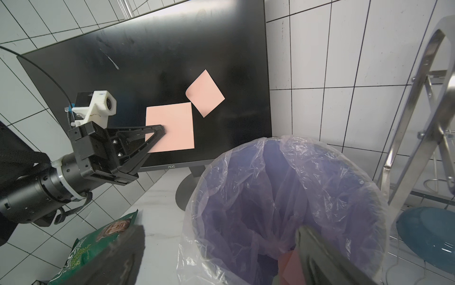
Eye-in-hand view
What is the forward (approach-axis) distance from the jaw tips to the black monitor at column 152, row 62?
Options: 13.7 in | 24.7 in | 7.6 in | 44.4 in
13.7 in
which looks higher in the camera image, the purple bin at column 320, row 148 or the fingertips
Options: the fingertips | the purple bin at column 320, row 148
the purple bin at column 320, row 148
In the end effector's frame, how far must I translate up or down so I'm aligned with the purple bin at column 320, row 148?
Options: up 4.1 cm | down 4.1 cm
down 4.1 cm
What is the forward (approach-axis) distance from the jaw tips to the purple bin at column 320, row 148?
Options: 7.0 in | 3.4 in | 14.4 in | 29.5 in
7.0 in
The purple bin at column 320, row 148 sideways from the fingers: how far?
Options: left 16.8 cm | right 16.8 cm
right 16.8 cm
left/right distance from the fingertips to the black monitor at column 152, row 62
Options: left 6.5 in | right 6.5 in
left 6.5 in
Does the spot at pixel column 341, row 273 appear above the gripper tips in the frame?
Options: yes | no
no
